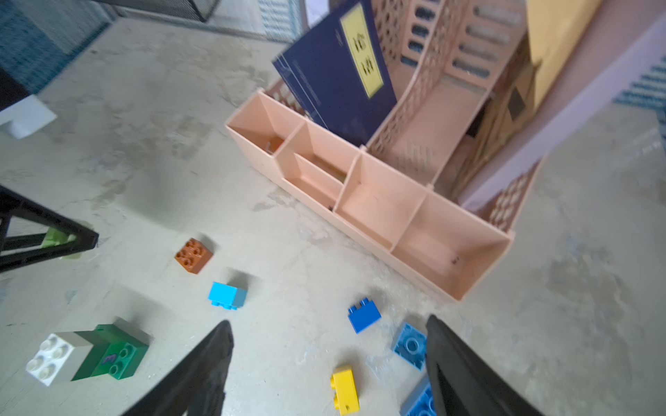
point column 543, row 227 z-depth = 30.6 cm
depth at point column 358, row 376 = 25.9 cm
point column 481, row 242 vs point column 247, row 300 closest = point column 481, row 242
measured distance point column 358, row 376 to point column 583, row 144 = 44.5 cm
distance point column 543, row 227 to point column 247, row 300 = 39.5 cm
depth of point column 512, row 307 = 27.4 cm
